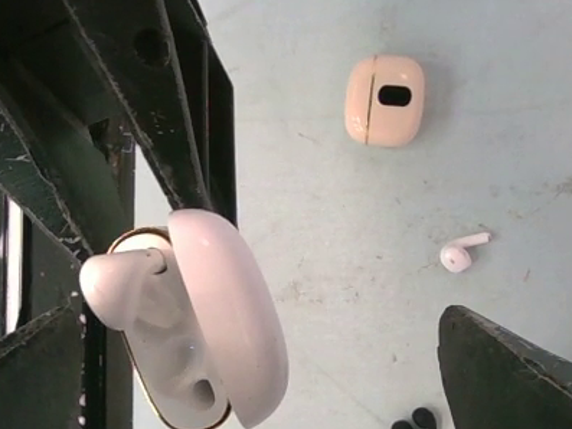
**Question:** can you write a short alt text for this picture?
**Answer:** a black gripper holds an open earbud case above a pale, scuffed surface with a loose earbud and a closed pink case on it.

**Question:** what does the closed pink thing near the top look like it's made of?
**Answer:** smooth, shiny plastic

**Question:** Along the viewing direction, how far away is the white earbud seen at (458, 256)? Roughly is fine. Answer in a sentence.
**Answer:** The white earbud seen at (458, 256) lies at roughly 0.36 m from the camera.

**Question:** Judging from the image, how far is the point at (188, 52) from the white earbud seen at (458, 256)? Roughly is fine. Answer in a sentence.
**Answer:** The distance from the point at (188, 52) to the white earbud seen at (458, 256) is 0.24 m.

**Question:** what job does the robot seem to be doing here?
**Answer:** handling an earbud charging case

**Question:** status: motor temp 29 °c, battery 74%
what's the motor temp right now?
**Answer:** the motor temp is 29 °c.

